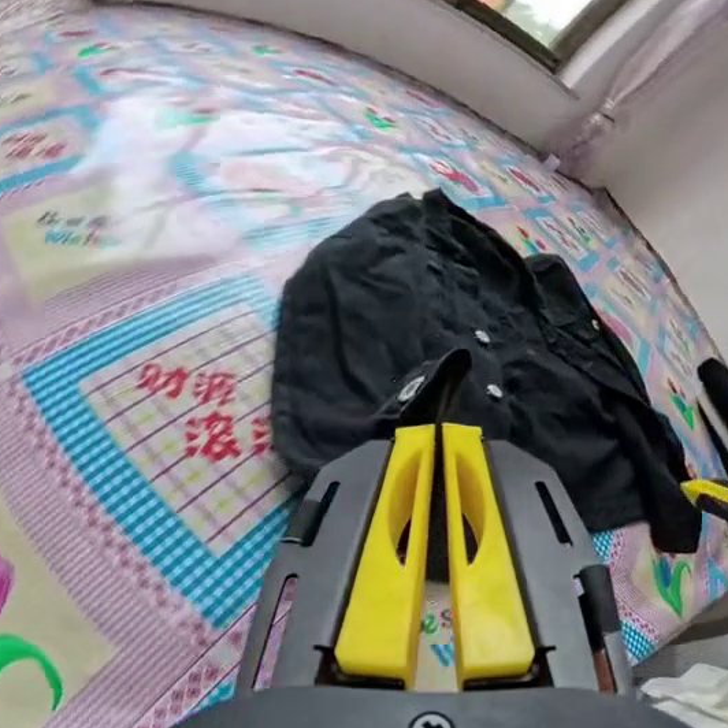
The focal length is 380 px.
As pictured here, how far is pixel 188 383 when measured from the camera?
293 mm

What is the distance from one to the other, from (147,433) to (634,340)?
3.065ft

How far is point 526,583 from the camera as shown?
6.3 cm

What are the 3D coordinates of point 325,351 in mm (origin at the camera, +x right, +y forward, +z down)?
(-35, 353, -12)

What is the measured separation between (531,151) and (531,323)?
1.58 m

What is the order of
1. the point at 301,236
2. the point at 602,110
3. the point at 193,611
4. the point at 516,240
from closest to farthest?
the point at 193,611
the point at 301,236
the point at 516,240
the point at 602,110

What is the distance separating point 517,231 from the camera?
0.80 m

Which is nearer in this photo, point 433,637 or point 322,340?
point 433,637

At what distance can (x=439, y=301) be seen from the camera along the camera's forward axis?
0.47m

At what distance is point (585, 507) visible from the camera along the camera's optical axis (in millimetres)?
366

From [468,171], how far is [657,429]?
0.76m

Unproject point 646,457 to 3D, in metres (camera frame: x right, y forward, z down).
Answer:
(0.402, 0.438, 0.122)

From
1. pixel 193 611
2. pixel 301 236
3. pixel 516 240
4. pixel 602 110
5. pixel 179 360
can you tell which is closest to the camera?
pixel 193 611

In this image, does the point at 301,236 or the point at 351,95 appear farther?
the point at 351,95

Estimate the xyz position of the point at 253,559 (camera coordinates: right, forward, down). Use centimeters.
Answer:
(-7.8, 23.2, 12.4)

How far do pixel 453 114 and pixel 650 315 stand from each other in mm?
1054

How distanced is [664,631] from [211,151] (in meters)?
0.90

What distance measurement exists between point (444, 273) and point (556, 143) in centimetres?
172.1

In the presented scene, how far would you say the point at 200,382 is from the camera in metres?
0.30

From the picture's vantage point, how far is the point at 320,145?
0.65m

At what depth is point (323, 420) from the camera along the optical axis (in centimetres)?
30.6

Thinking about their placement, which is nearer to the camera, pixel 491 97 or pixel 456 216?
pixel 456 216

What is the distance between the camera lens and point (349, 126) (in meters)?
0.77
